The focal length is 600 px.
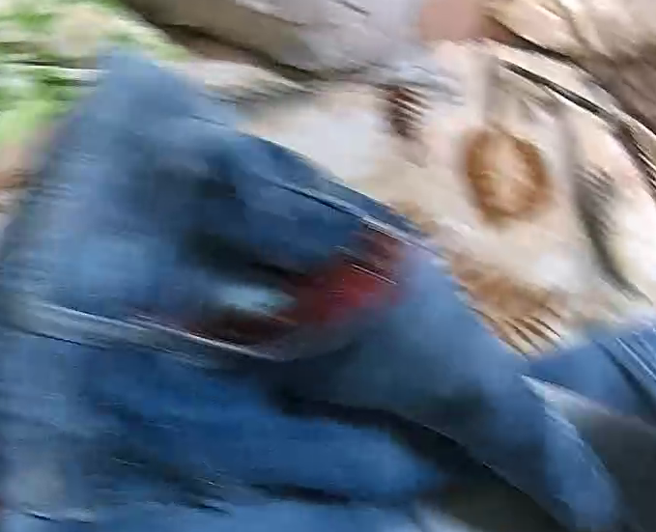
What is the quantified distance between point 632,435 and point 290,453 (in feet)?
0.59

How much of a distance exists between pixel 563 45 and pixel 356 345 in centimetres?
75.9

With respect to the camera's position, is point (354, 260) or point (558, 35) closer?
point (354, 260)

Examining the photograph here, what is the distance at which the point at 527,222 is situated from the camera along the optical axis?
0.49 metres

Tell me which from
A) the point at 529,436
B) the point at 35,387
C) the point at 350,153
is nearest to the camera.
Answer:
the point at 35,387

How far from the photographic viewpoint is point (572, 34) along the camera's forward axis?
2.519 ft

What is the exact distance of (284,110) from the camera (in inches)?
19.41

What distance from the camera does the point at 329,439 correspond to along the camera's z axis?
0.24m

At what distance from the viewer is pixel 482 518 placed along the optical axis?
0.26 m

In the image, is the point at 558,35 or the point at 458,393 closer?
the point at 458,393

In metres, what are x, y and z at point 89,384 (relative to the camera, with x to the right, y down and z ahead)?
(-0.091, 0.045, 0.212)

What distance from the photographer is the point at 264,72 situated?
0.53m

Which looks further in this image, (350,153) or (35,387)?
(350,153)

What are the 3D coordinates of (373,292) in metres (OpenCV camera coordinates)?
(0.016, 0.009, 0.211)

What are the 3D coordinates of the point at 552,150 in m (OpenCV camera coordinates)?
(0.244, -0.131, 0.602)

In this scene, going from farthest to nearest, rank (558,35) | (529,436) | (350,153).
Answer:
(558,35), (350,153), (529,436)

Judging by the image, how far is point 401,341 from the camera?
214 mm

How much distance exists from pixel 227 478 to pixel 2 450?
0.09 m

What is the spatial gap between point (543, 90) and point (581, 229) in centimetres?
27.9

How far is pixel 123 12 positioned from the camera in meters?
0.45

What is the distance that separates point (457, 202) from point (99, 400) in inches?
13.53

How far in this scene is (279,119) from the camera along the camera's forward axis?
0.48m

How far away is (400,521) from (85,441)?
141 millimetres
